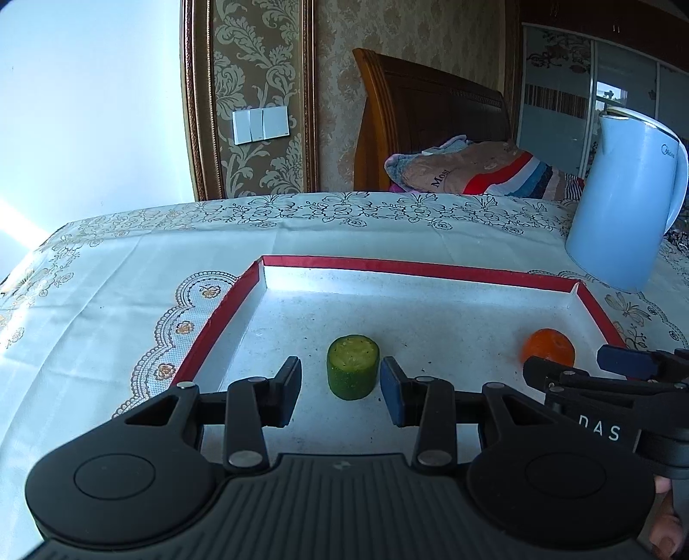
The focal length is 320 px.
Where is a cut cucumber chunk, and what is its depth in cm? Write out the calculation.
Location: (352, 356)
Edges: (353, 334), (353, 399)
Size in pixels = 399 − 334 = 65 px
Physical size ≈ 4.2 cm
Distance = focal length × physical size ÷ size in pixels = 320 × 4.2 ÷ 65 = 20.7 cm
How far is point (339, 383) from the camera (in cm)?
19.6
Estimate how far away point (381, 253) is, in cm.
36.2
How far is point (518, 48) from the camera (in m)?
2.03
